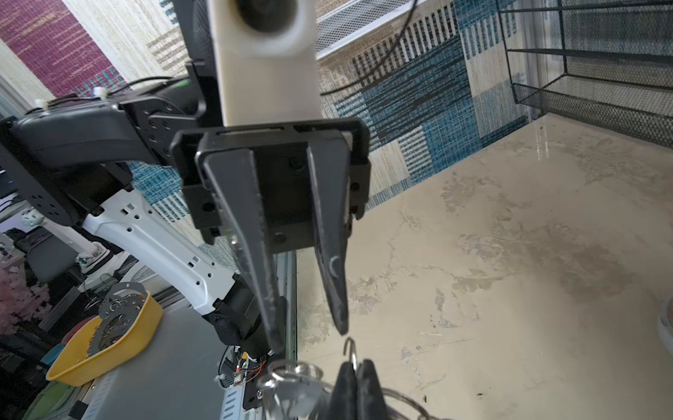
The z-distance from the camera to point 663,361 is 263 mm.
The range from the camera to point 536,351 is 324 mm.
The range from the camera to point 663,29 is 411 mm.
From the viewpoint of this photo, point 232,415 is 468 mm away.
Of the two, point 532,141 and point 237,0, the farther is point 532,141.
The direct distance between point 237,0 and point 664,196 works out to 585 mm.
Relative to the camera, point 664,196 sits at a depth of 382 mm.
